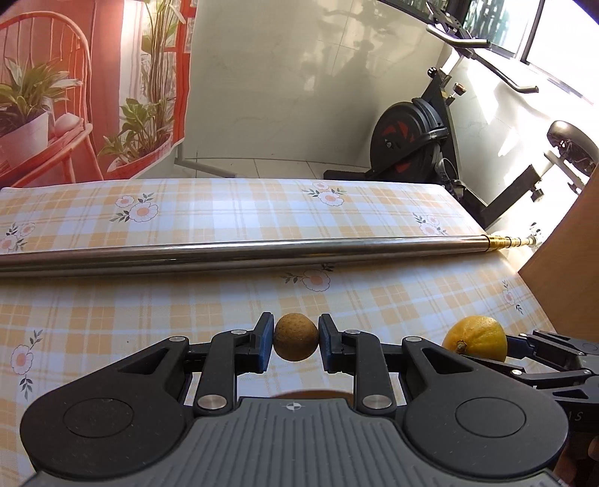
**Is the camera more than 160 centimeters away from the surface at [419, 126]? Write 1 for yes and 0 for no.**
0

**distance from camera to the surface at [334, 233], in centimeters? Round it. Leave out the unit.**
36

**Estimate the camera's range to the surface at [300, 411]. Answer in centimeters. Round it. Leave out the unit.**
6

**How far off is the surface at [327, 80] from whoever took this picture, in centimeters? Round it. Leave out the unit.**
118

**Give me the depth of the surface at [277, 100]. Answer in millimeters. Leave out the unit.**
1194

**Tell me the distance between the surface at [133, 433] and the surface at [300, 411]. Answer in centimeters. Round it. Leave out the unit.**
4

